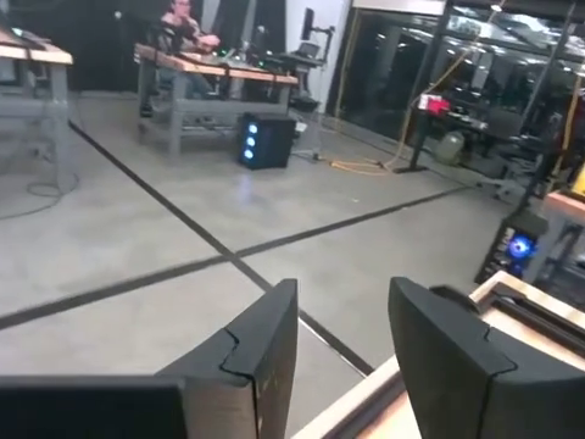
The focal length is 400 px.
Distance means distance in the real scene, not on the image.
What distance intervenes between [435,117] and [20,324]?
14.311 ft

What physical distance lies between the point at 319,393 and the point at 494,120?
151.75 inches

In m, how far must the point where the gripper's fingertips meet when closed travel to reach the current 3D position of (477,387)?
0.050

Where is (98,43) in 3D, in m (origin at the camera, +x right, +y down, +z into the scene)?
(-2.069, -1.879, 4.302)

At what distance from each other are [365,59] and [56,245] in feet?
15.447

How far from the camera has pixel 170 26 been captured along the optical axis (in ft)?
11.626

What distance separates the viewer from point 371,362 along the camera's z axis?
1836 mm

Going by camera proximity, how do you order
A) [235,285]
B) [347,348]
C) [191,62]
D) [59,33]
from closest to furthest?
1. [347,348]
2. [235,285]
3. [191,62]
4. [59,33]

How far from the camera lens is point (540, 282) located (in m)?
2.418

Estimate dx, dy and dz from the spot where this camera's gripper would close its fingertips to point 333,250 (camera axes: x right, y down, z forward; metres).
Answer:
(0.272, 0.197, 2.635)

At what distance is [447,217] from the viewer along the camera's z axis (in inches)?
147.30

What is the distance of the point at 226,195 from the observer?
3.215 meters

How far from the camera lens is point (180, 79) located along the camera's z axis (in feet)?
10.870

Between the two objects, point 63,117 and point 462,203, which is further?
point 462,203

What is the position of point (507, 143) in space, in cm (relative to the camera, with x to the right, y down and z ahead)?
(250.5, -88.6, 445.8)

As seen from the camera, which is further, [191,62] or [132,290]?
[191,62]

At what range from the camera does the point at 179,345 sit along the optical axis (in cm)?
169.8

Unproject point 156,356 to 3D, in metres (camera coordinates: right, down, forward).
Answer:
(-0.550, 0.557, 1.619)

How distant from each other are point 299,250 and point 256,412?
2596 mm

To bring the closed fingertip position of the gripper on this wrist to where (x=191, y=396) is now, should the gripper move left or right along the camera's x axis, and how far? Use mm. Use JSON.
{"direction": "left", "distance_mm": 25}

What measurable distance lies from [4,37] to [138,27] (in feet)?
5.383

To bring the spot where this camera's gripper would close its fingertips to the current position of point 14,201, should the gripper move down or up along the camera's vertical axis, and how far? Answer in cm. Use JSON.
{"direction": "up", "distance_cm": 12.8}

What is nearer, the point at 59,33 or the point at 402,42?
the point at 59,33

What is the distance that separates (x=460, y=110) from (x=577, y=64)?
4.088 feet

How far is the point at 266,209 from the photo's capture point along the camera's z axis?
3.127m

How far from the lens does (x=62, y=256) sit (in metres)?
2.093

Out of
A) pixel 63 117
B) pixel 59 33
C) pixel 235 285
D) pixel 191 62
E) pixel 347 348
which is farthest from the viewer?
pixel 59 33
